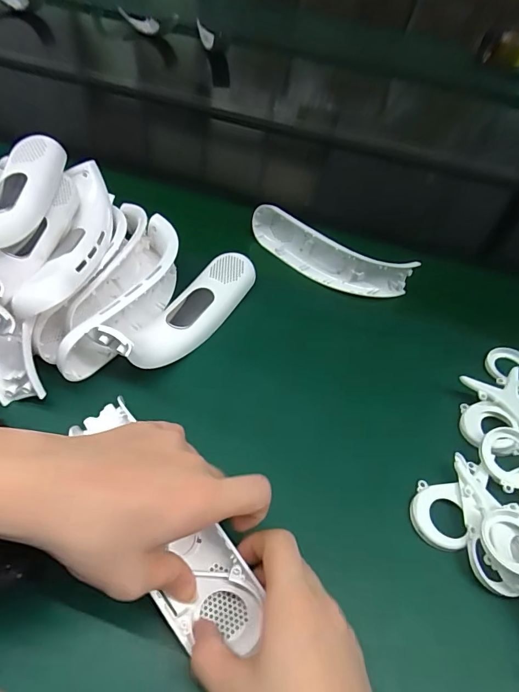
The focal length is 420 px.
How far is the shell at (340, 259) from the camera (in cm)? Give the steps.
Opposite edges: (251, 227), (405, 287)
True size ≈ 18.9 cm
Apparent size = sqrt((405 - 251)^2 + (287 - 227)^2) = 165 px
Distance from the camera = focal length * true size / apparent size = 420 * 18.9 / 165 = 48.1 cm
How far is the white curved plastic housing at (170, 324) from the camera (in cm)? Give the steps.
Opposite edges: (101, 348), (250, 260)
True size ≈ 16.2 cm
Apparent size = sqrt((250 - 101)^2 + (348 - 260)^2) = 173 px
Distance from the camera = focal length * true size / apparent size = 420 * 16.2 / 173 = 39.3 cm
